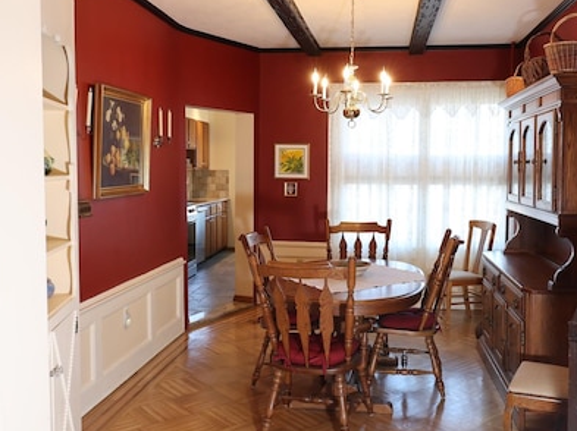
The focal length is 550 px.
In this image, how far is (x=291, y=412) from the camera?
132 inches

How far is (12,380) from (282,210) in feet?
15.3

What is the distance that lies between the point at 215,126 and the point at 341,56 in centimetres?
444

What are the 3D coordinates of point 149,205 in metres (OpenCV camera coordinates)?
(-1.07, -0.07, 4.28)

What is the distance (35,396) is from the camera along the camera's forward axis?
152 cm

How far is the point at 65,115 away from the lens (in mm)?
2514

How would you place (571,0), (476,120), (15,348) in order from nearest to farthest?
1. (15,348)
2. (571,0)
3. (476,120)

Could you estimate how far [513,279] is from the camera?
11.0 ft

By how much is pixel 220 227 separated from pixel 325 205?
12.8ft

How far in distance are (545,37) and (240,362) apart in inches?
147

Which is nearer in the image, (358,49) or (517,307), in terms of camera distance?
(517,307)

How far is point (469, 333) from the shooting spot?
4845 millimetres

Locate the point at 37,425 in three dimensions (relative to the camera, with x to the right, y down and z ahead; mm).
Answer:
(-684, 577, 1536)

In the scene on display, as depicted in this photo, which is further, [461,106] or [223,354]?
[461,106]

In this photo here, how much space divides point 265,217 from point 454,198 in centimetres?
204

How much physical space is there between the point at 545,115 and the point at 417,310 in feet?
4.92

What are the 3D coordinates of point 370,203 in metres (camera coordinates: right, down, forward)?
(0.88, -0.13, 5.80)

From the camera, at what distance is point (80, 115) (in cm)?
332

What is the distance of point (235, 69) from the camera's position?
561cm

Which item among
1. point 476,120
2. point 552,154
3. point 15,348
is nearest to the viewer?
point 15,348

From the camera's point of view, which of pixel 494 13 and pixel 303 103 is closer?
pixel 494 13

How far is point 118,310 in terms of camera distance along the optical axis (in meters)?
3.74

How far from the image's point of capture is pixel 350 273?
8.73 ft
